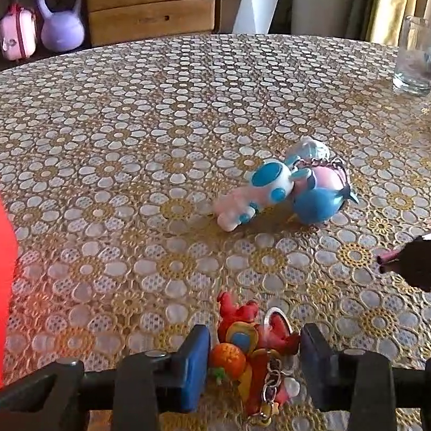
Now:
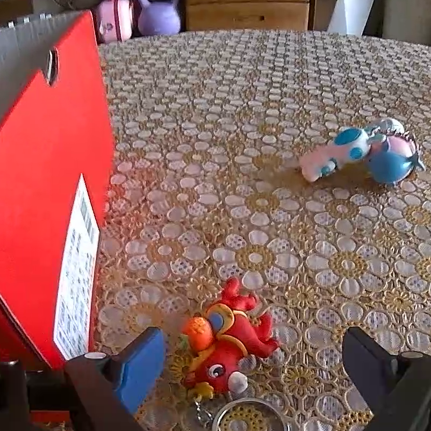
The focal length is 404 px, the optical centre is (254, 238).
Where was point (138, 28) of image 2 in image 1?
[42, 41]
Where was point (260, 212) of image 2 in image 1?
[175, 278]
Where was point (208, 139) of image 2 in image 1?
[109, 187]
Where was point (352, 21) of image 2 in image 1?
[259, 12]
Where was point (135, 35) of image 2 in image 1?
[37, 52]
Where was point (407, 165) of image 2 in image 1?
[337, 201]
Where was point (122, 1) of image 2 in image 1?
[24, 15]
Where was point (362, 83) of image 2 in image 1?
[276, 91]
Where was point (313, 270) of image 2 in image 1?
hidden
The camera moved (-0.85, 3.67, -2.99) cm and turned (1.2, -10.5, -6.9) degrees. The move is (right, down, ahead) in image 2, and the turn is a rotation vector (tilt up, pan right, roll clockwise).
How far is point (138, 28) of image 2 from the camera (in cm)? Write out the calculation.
In image 1: (42, 41)
Lens distortion: too large to triangulate
Depth by eye ≈ 140.3 cm
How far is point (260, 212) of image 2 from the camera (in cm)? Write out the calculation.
In image 1: (175, 278)
Lens distortion: small
Corrected for the turn = (175, 278) rotated by (-1.2, 10.5, 6.9) degrees = (245, 280)
Shift in y = 280 - 212 = 68 px
Pixels from centre = 280 - 238 = 42 px
Depth = (focal length * move down - pixels from centre * move ahead) / shift = (404 * 3.67 - 42 * (-2.99)) / 68 = (1482.68 - (-125.58)) / 68 = 1608.26 / 68 = 23.7 cm
